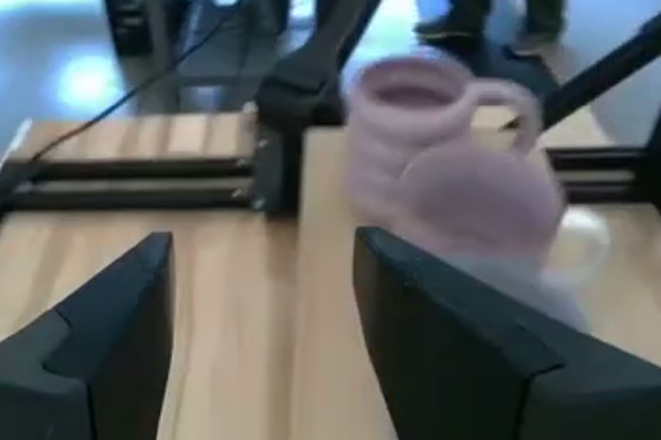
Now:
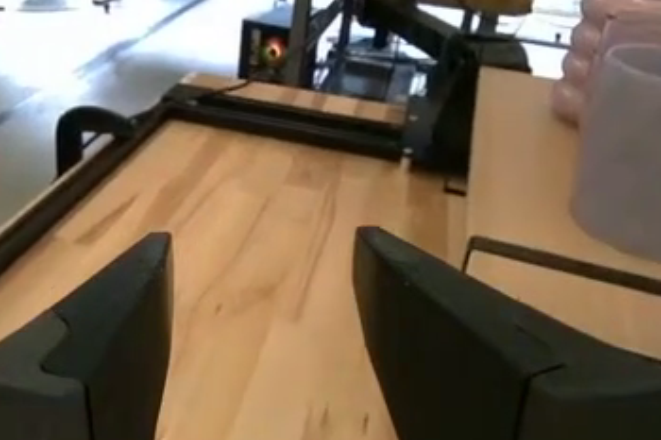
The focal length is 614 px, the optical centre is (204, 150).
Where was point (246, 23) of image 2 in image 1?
out of view
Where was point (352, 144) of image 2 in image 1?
[203, 199]
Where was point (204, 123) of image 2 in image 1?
[44, 209]
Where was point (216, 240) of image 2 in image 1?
hidden
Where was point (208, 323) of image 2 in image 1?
out of view
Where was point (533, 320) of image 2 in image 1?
on the gripper
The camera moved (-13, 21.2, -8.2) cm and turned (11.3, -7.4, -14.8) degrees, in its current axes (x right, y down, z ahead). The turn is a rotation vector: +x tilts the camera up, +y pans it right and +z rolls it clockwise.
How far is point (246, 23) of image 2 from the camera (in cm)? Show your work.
Match in image 1: out of view, so can't triangulate
Estimated depth ≈ 262.0 cm
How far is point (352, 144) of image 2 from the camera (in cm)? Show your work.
Match in image 1: (203, 199)
Lens distortion: small
Without the rotation = (203, 199) rotated by (-11.3, 7.4, 14.8) degrees = (254, 333)
Shift in y = 333 - 144 = 189 px
Pixels from centre = 333 - 150 = 183 px
Depth = (focal length * move down - pixels from centre * move ahead) / shift = (614 * 21.2 - 183 * (-8.2)) / 189 = (13016.8 - (-1500.6)) / 189 = 14517.4 / 189 = 76.8 cm
